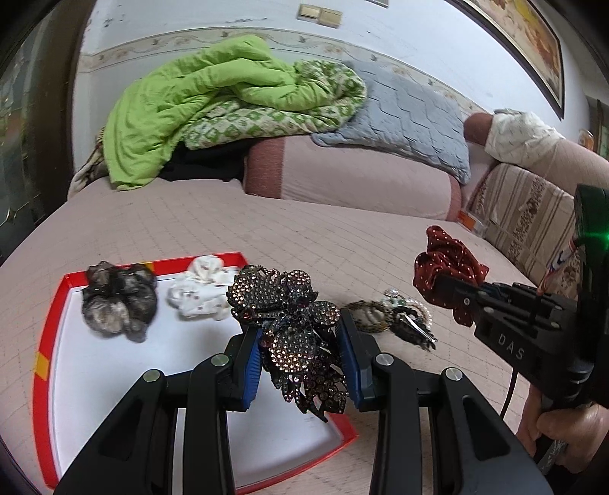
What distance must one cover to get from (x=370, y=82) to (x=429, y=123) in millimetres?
266

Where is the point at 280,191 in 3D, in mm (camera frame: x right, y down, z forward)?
(-61, -175, 630)

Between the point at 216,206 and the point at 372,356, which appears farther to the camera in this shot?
the point at 216,206

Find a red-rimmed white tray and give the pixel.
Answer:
(42,343)

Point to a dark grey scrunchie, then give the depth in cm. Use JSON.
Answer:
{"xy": [118, 301], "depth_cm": 17.5}

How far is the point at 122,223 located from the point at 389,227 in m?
0.620

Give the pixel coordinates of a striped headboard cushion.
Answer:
(533, 217)

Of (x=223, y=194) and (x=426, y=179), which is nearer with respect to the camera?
(x=223, y=194)

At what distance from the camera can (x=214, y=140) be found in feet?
1.809

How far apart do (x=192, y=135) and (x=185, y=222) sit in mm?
318

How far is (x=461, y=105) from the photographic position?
2.582 ft

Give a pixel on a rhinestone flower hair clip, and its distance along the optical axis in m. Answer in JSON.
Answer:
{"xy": [293, 331], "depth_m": 0.099}

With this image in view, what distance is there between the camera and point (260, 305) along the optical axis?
0.102m

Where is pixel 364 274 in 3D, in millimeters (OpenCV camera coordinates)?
(101, 32, 377)

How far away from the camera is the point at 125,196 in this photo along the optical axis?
440 millimetres

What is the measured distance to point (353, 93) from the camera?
565 millimetres

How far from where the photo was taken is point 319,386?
3.82 inches

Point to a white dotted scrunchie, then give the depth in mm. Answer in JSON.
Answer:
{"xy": [202, 289], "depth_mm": 214}

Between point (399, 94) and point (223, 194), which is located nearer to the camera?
point (223, 194)

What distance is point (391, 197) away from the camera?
2.267 ft

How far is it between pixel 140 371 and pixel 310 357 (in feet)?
0.559

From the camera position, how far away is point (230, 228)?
0.422m
